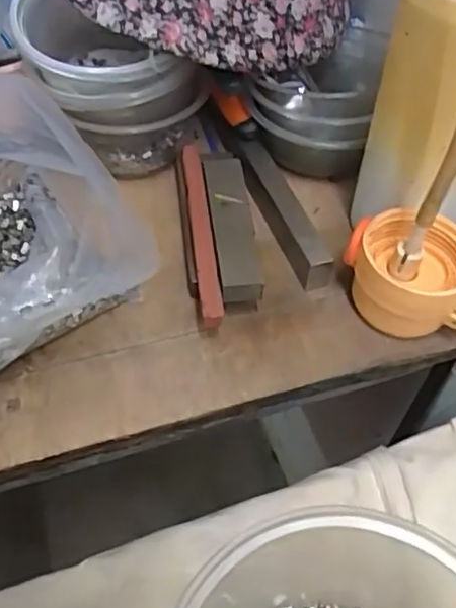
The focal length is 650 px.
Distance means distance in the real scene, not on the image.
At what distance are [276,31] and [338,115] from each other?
0.07m

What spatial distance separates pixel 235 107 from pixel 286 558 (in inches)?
11.08

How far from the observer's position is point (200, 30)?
0.36 metres

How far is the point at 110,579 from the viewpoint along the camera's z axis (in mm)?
327

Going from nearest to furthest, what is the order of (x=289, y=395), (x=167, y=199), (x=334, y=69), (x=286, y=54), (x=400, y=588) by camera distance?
1. (x=400, y=588)
2. (x=289, y=395)
3. (x=286, y=54)
4. (x=167, y=199)
5. (x=334, y=69)

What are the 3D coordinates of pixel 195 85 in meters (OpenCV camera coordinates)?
(-0.020, -0.136, 0.396)

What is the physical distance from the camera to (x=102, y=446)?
13.26 inches

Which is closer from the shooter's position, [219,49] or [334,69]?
[219,49]

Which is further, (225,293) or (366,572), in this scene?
(225,293)

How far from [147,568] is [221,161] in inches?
9.84

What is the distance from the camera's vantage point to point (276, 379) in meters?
0.36

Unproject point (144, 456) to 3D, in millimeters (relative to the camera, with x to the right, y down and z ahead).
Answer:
(-87, 158, 689)

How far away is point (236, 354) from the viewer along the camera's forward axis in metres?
0.37

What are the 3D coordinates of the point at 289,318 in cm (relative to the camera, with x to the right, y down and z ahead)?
(3.7, 0.8, 38.9)

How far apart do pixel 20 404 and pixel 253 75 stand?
9.47 inches

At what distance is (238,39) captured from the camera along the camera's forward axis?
1.263 feet

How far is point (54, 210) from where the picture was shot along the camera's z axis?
36.3 cm

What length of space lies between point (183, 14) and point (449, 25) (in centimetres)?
14.9

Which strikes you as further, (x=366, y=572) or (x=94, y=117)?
(x=94, y=117)

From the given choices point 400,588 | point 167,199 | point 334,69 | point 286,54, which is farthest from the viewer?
point 334,69

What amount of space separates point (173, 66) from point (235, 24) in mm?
47

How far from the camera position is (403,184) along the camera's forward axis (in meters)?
0.37

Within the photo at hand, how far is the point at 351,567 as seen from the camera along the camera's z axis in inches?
12.32
